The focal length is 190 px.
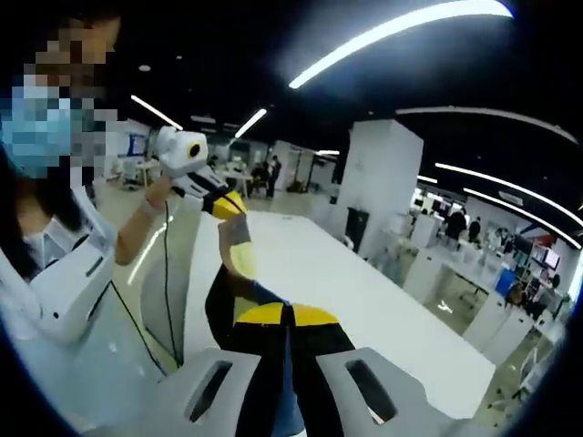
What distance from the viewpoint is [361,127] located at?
3239 millimetres

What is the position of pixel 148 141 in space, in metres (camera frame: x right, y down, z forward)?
(-5.893, -3.292, 6.070)

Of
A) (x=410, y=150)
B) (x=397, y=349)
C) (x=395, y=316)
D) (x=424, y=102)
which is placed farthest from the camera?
(x=410, y=150)

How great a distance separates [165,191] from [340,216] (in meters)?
2.351

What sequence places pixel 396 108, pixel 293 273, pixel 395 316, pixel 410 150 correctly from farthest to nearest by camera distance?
pixel 410 150, pixel 396 108, pixel 293 273, pixel 395 316

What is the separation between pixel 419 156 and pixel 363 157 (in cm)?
120.0

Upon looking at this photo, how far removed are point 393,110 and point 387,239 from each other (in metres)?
2.214

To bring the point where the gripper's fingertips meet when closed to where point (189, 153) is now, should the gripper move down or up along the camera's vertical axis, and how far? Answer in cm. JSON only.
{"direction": "up", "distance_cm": 15.9}

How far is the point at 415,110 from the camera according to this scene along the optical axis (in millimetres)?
2119

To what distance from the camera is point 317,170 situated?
22.784 ft

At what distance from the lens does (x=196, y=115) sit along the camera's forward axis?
5.507m

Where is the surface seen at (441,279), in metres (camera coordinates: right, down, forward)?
(2.036, 0.802, 1.885)

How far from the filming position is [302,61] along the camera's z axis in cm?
200.0

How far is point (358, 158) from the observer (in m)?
3.309

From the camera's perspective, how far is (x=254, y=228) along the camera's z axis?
5.235 feet

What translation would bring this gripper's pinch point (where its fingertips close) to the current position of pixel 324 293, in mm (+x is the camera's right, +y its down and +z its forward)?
(171, 314, 780)

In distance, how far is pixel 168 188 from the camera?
285 millimetres

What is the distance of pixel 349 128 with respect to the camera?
13.786ft

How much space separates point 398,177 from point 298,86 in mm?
2209

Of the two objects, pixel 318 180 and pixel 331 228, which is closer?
pixel 331 228

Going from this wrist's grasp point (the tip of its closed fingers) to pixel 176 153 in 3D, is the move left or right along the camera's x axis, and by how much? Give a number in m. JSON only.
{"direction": "left", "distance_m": 0.183}

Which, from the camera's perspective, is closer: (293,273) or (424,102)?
(293,273)

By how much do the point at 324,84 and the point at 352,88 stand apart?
1.457 ft

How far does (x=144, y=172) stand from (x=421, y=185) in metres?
10.076

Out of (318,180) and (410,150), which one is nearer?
(410,150)

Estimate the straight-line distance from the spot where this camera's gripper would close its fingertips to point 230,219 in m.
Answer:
0.175

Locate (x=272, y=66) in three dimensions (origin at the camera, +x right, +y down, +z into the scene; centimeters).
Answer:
(-23.4, -233.9, 225.1)
